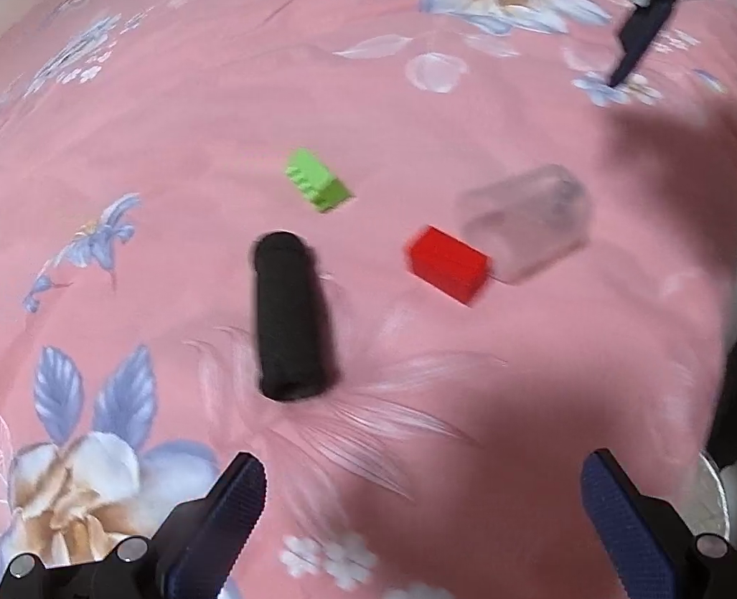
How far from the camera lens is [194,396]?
0.715ft

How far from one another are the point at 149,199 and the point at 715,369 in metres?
0.398

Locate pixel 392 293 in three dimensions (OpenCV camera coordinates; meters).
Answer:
(0.013, -0.003, 0.228)

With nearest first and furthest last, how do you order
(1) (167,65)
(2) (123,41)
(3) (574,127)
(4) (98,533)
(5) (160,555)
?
(5) (160,555)
(4) (98,533)
(3) (574,127)
(1) (167,65)
(2) (123,41)

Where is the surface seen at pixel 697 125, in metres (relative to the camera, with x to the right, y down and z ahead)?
(0.260, -0.153, 0.264)

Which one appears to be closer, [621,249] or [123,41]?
[621,249]

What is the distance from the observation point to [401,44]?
338 mm

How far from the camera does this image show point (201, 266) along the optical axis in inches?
10.23

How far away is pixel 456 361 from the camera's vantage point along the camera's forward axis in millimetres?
204

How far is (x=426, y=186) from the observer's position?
0.259m

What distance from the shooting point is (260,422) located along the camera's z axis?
20.4cm

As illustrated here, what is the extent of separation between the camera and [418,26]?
0.352m

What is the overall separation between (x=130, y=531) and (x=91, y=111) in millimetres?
443

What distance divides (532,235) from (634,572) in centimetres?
19.1

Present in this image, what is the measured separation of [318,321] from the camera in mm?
229

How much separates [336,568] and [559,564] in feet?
0.325

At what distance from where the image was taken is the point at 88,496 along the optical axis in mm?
197

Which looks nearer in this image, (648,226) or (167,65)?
(648,226)

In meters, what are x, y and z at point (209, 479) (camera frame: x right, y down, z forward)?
(-0.081, 0.086, 0.194)

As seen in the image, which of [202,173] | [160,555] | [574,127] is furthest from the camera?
[202,173]

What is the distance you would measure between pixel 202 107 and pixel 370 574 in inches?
14.56

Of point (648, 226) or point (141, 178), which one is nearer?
point (648, 226)

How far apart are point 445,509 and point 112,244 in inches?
10.80
